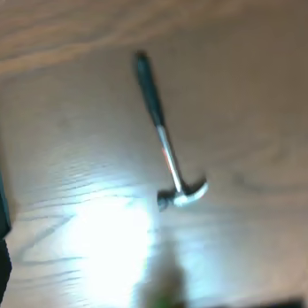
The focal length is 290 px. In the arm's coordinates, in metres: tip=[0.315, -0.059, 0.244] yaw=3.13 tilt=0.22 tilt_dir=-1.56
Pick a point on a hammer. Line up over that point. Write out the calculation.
Hammer: pixel (166, 141)
Going straight down, the gripper lands at: (146, 143)
Error right in the picture ≈ 0.023 m
Error up in the picture ≈ 0.002 m
Picture right, in the arm's axes = (cos(yaw), sin(yaw)) = (cos(3.13), sin(3.13)) = (-1.000, 0.012)
Picture up, in the arm's axes = (-sin(yaw), cos(yaw)) = (-0.012, -1.000)
Move = error right × picture right + error up × picture up = 0.023 × (-1.000, 0.012) + 0.002 × (-0.012, -1.000) = (-0.023, -0.002) m
Target = tip + move = (0.315, -0.059) + (-0.023, -0.002) = (0.292, -0.061) m
Distance to move = √((-0.023)² + (-0.002)²) = 0.023 m
Lined up before moving (within 0.02 m)? 0.023 ≥ 0.02, so no
